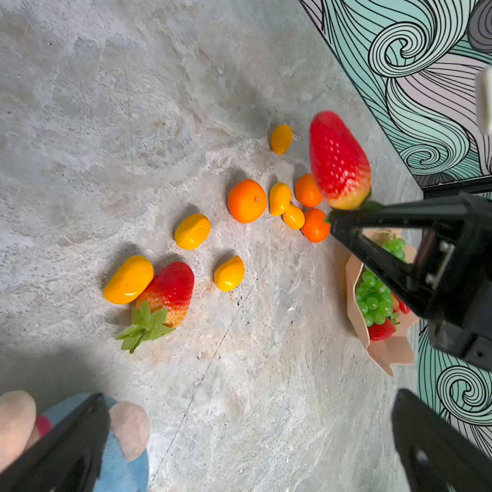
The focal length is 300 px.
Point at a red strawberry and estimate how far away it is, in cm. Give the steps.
Location: (339, 158)
Edge pixels: (316, 115), (358, 206)
Span in the image = √((358 - 316)² + (206 - 115)²) = 100 px
Real span ≈ 5.9 cm
Depth = focal length × real span / span in the image = 300 × 5.9 / 100 = 17.7 cm
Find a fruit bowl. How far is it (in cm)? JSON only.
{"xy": [392, 351], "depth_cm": 49.0}
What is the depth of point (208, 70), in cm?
31.4
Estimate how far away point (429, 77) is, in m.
0.570
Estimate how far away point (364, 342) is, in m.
0.426
